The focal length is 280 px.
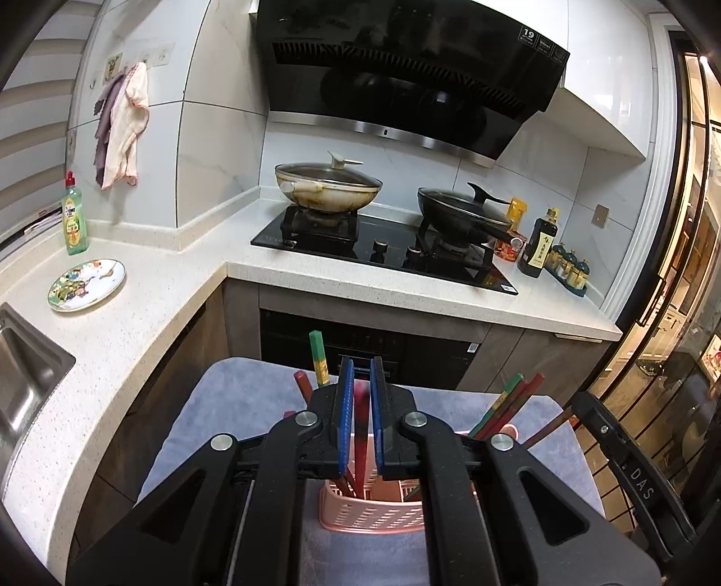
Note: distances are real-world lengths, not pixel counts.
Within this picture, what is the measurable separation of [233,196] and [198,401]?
2.318 ft

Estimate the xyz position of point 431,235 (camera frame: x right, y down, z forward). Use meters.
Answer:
(0.247, -0.202, 0.939)

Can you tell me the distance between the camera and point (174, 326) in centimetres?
38.2

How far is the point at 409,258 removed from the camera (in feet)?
2.403

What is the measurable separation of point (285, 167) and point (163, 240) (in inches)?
15.45

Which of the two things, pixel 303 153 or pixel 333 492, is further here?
pixel 303 153

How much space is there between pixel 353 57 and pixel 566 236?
1.221m

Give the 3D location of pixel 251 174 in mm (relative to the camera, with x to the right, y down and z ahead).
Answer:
(-418, -451, 931)

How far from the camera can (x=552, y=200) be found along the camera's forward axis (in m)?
1.036

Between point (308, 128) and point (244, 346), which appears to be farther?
point (308, 128)

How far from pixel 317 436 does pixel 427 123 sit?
102.0cm

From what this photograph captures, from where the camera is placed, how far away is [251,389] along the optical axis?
1.263 ft

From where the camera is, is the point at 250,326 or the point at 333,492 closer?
the point at 333,492

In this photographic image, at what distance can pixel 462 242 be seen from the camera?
86.9 cm

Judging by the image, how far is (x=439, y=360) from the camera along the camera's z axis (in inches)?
28.74

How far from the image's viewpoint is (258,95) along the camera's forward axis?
2.426ft

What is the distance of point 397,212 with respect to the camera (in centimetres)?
107.4

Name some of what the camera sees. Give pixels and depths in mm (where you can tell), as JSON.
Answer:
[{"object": "pink perforated utensil basket", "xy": [373, 509], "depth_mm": 172}, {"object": "plate", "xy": [85, 285]}, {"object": "blurred red chopstick", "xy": [358, 433]}, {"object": "L-shaped white counter", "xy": [360, 279], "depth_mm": 616}, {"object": "lidded wok", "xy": [328, 184], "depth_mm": 645}, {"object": "black pan", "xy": [463, 212], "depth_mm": 699}]
